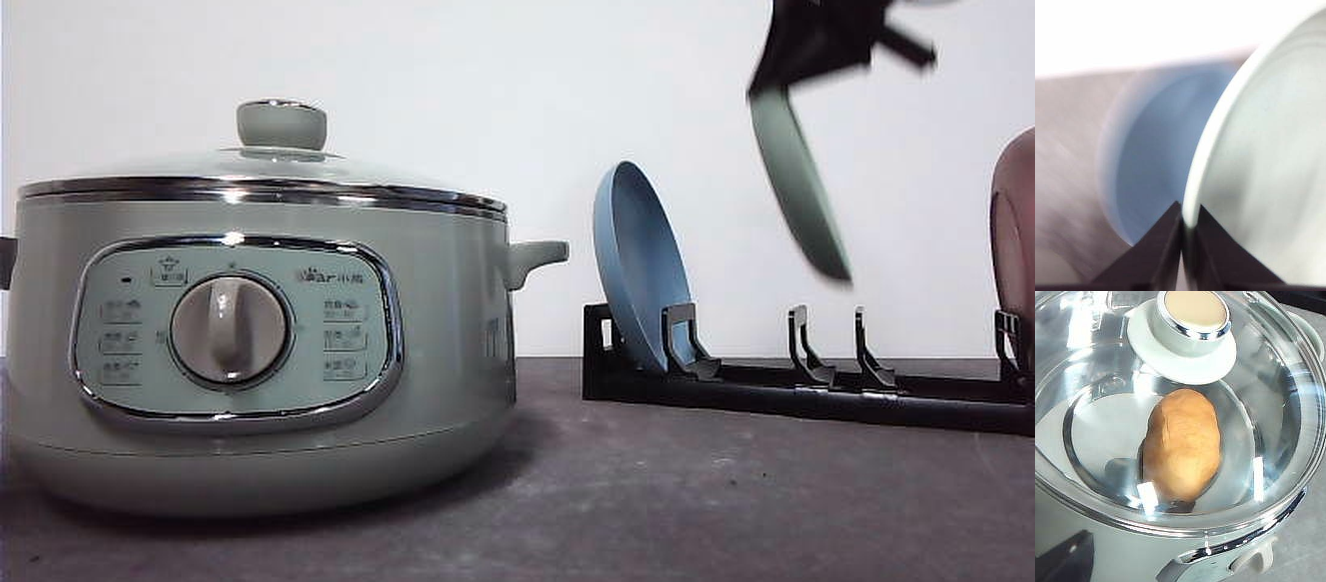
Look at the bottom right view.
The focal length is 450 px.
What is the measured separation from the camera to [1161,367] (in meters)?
0.275

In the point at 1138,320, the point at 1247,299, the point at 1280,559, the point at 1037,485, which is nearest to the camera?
the point at 1037,485

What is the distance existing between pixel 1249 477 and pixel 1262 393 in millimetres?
78

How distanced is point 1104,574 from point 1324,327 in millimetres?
459

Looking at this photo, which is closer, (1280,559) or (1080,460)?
(1080,460)

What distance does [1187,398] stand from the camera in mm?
354

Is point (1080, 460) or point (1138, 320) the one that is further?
point (1080, 460)

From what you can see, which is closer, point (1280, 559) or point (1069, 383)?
point (1069, 383)

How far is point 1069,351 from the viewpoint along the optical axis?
1.234 ft

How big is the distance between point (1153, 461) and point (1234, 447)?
0.104m

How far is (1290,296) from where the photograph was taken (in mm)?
602

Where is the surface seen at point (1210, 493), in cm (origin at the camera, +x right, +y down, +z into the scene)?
(2.4, 4.5, 36.1)

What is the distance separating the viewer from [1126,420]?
16.54 inches

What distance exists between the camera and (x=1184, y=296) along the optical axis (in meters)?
0.275

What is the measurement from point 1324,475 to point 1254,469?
12.8 cm

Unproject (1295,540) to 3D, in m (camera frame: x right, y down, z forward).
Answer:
(0.112, 0.101, 0.433)

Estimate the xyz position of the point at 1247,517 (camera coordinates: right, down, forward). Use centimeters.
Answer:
(4.2, 5.1, 28.1)

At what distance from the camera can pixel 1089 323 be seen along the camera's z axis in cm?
37.8

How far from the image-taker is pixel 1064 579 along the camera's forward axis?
108 millimetres

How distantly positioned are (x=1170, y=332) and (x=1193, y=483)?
0.383ft

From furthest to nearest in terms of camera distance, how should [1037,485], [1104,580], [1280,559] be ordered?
1. [1280,559]
2. [1104,580]
3. [1037,485]

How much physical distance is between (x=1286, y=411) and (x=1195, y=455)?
9.5 cm

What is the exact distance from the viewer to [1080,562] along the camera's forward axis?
0.117m
